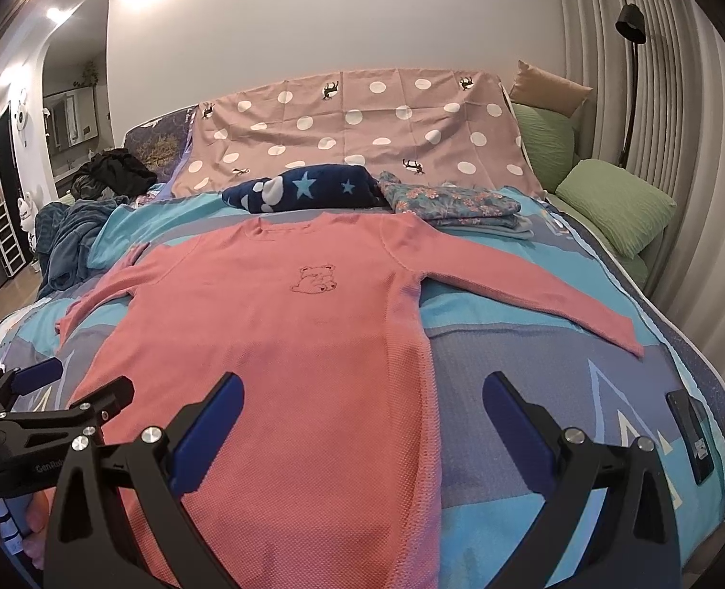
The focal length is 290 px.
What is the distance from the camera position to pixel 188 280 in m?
0.33

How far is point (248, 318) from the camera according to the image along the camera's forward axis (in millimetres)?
275

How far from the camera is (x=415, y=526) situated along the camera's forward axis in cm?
10.8

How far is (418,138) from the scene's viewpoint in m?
0.96

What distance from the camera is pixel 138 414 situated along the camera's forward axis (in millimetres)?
176

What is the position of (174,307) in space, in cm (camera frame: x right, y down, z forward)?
(-21.7, 1.5, 28.9)

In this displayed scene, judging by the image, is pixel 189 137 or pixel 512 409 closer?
pixel 512 409

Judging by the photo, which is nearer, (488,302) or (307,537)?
(307,537)

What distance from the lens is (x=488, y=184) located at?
0.87 meters

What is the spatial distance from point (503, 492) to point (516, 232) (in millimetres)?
424

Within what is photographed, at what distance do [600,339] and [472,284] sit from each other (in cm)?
18.5

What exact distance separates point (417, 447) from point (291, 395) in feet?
0.33

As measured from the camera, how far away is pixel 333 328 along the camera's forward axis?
0.861 feet

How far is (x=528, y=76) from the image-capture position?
33.49 inches

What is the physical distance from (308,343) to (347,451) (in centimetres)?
10.4

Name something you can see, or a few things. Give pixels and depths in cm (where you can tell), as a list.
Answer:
- small outlined bear (314, 279): 32.5 cm
- folded floral cloth (453, 204): 43.9 cm
- dark phone (693, 436)

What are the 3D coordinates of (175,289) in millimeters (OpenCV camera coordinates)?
(-236, -5, 317)

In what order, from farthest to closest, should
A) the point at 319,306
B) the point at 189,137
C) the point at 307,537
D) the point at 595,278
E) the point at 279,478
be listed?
the point at 189,137
the point at 595,278
the point at 319,306
the point at 279,478
the point at 307,537
